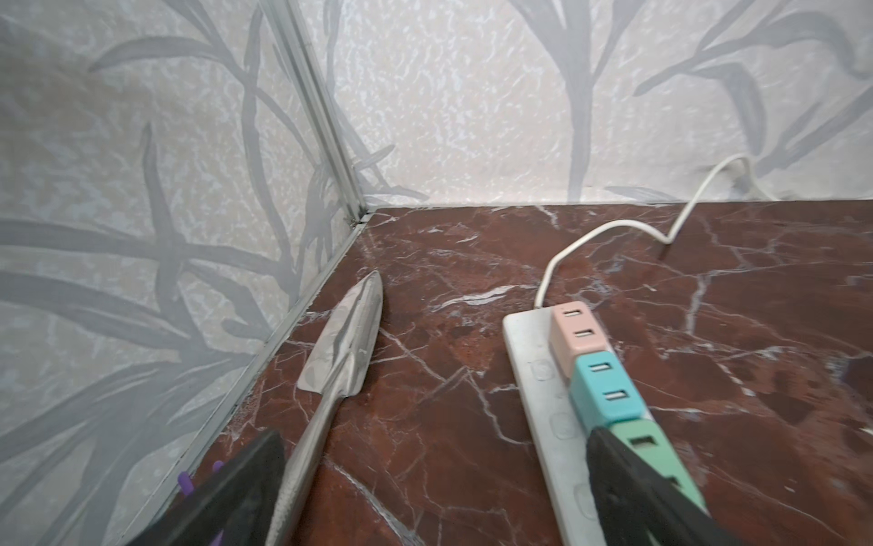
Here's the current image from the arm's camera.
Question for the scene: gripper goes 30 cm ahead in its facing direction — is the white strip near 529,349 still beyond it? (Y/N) N.
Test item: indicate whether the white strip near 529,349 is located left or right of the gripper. Right.
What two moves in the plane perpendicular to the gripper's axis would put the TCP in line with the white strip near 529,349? Right 8.0 cm, down 8.6 cm.
